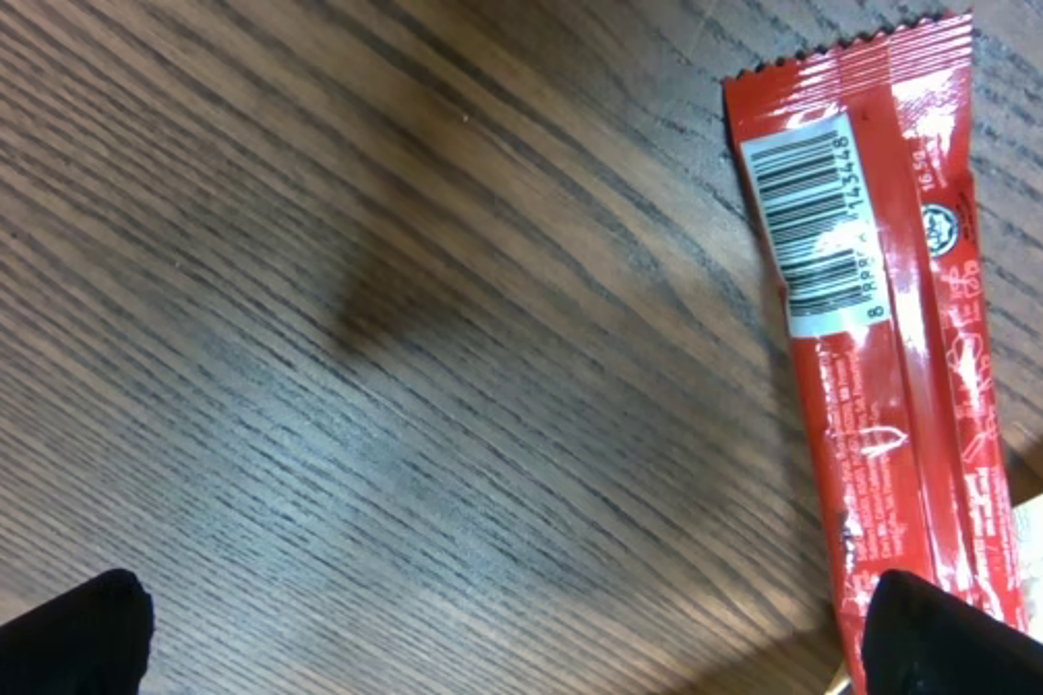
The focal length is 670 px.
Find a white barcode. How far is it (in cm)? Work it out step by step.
Location: (806, 172)
Endpoints: (793, 131), (847, 329)
Apparent size = √((847 − 793)² + (329 − 131)²) = 205 px
Actual size ≈ 3.2 cm
Depth = focal length × actual size / apparent size = 670 × 3.2 / 205 = 10.5 cm
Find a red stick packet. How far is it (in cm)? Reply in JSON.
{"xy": [851, 116], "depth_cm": 10.0}
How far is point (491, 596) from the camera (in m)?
0.14
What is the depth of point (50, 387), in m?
0.14
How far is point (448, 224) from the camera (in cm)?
11.6
